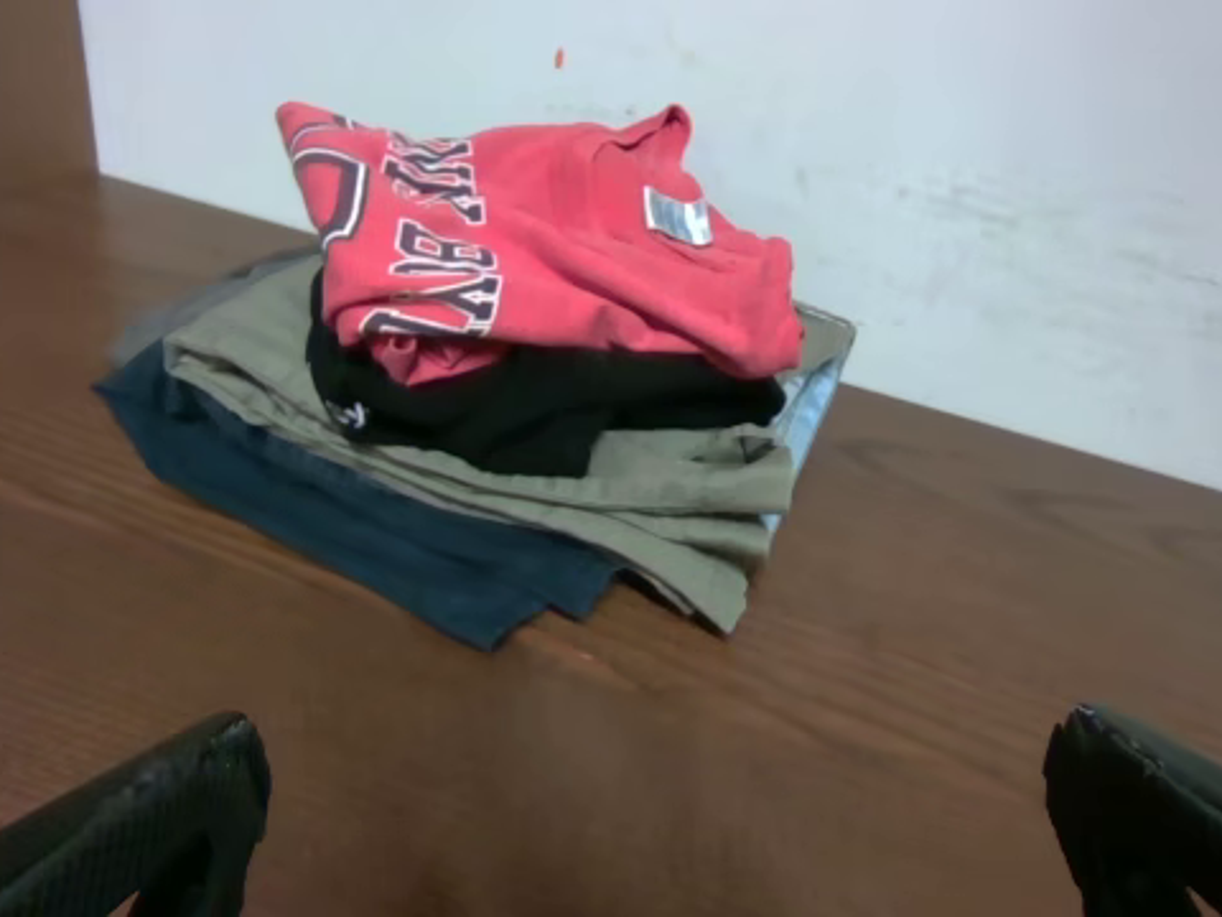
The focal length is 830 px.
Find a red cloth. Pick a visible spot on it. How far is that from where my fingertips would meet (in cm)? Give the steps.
Where the fingertips would meet: at (652, 753), depth ≈ 9.5 cm
Red cloth: at (492, 243), depth ≈ 35.7 cm
Ahead = object depth − fingertip depth = 35.7 − 9.5 = 26.2 cm
Right of the fingertips ≈ -7.2 cm
Down from the fingertips ≈ -12.8 cm
Straight-line distance = √(ahead² + right² + down²) = √(26.2² + (-7.2)² + (-12.8)²) = 30.0 cm
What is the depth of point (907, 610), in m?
0.402
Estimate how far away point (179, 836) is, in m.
0.078
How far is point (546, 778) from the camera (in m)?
0.279
